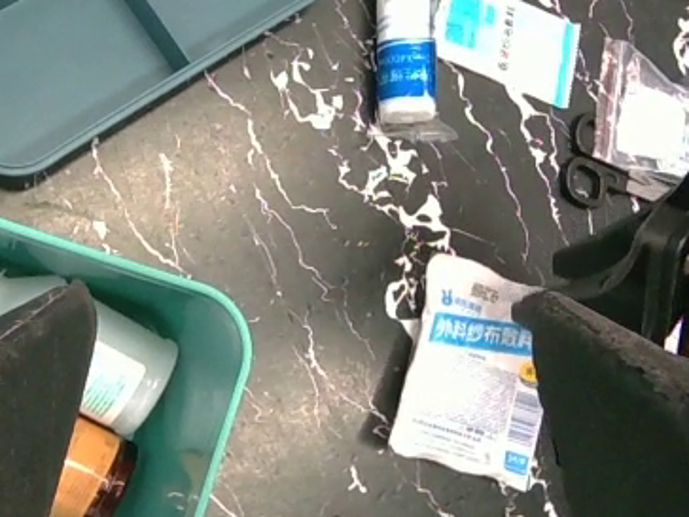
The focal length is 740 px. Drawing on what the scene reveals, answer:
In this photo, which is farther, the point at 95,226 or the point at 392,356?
the point at 392,356

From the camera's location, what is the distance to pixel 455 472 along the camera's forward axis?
42.0cm

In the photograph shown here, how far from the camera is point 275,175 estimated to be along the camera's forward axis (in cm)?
39.0

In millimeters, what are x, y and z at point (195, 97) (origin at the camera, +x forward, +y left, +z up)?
(376, 76, 83)

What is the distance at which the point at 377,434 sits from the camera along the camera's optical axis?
40.3 centimetres

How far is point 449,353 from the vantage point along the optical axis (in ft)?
1.32

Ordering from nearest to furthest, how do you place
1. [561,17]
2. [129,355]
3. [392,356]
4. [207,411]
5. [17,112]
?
[207,411] → [129,355] → [17,112] → [392,356] → [561,17]

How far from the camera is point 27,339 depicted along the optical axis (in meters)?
0.12

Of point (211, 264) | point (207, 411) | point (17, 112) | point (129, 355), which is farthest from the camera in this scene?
point (211, 264)

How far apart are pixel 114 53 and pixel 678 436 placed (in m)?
0.33

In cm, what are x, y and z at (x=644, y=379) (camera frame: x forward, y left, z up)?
(10.1, -4.0, -1.6)

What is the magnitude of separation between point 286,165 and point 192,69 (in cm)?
7.5

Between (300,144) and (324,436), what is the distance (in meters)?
0.15

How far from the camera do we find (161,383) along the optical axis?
0.31 m

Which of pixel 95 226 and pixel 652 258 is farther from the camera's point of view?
pixel 95 226

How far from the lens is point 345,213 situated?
15.95 inches

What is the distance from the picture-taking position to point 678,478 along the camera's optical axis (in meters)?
0.09

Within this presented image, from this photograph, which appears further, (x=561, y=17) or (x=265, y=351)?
(x=561, y=17)

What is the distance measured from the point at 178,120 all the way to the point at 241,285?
0.09 metres

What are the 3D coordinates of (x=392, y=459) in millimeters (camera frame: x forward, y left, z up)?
(405, -26, -107)

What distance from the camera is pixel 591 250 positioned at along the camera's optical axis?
0.39 meters

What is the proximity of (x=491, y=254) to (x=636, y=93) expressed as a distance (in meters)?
0.16

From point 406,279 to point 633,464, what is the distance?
1.027 feet
